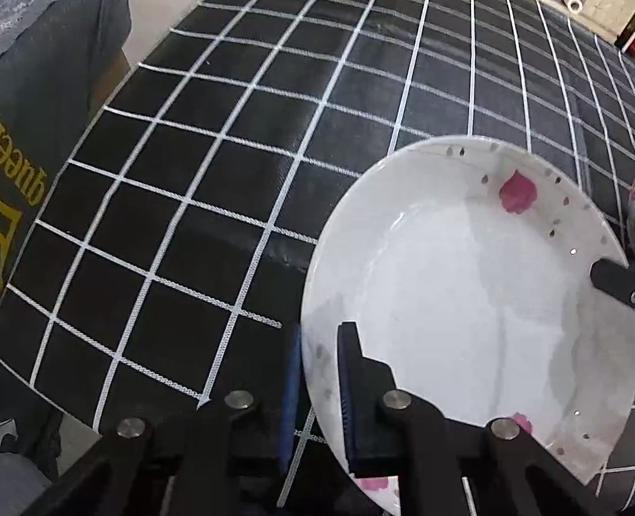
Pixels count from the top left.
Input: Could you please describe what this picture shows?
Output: A white plate with pink floral decorations rests on a surface covered in a black and white grid pattern, with dark gripper fingers visible at the bottom of the frame.
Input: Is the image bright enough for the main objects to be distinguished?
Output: Yes, the lighting is sufficient for the main objects to be seen clearly.
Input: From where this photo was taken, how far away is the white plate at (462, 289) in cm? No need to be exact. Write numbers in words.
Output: Sixteen centimetres.
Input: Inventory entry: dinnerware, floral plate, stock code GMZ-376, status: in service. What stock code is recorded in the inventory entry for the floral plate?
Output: The recorded stock code is GMZ-376.
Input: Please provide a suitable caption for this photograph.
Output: A gripper positioned at a floral-patterned plate on a checked black surface.
